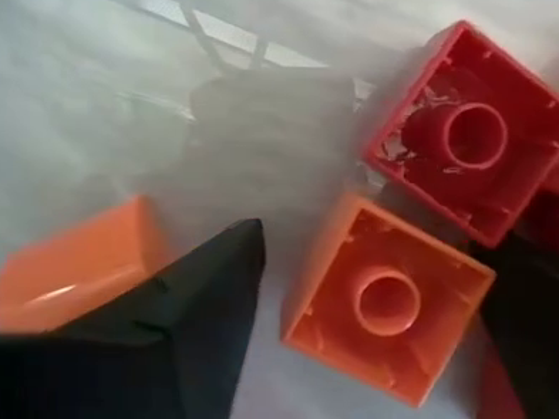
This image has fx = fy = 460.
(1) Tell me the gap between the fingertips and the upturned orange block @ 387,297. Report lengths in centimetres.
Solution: I'd put it at 2.3 cm.
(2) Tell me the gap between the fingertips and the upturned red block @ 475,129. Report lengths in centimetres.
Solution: I'd put it at 3.7 cm.
